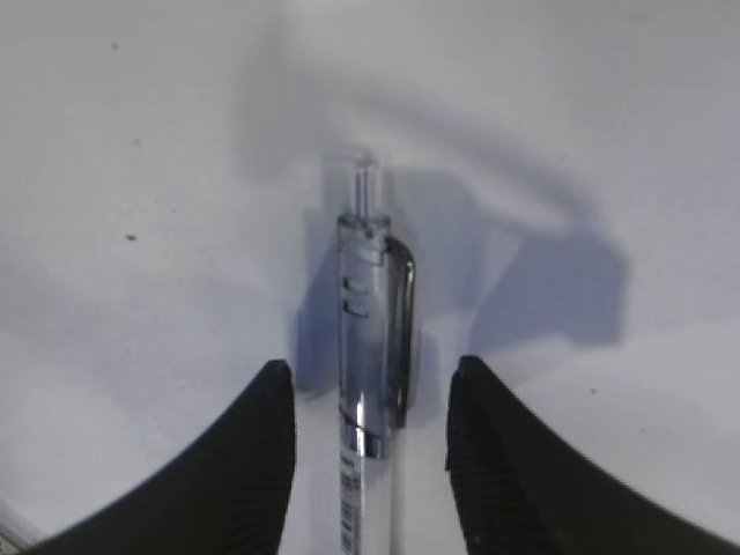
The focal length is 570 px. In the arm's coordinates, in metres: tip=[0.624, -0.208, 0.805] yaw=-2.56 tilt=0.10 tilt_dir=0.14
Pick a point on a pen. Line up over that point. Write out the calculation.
Pen: at (376, 263)
Spot straight below the gripper: (366, 374)
Error right in the picture ≈ 0.001 m
Error up in the picture ≈ 0.026 m
Picture right, in the arm's axes = (cos(yaw), sin(yaw)) = (cos(-2.56), sin(-2.56)) = (-0.836, -0.549)
Picture up, in the arm's axes = (-sin(yaw), cos(yaw)) = (0.549, -0.836)
Move = error right × picture right + error up × picture up = 0.001 × (-0.836, -0.549) + 0.026 × (0.549, -0.836) = (0.013, -0.022) m
Target = tip + move = (0.624, -0.208) + (0.013, -0.022) = (0.637, -0.230) m
Length of the move = √(0.013² + (-0.022)²) = 0.026 m
Lined up to begin with (within 0.02 m)? 0.026 ≥ 0.02, so no
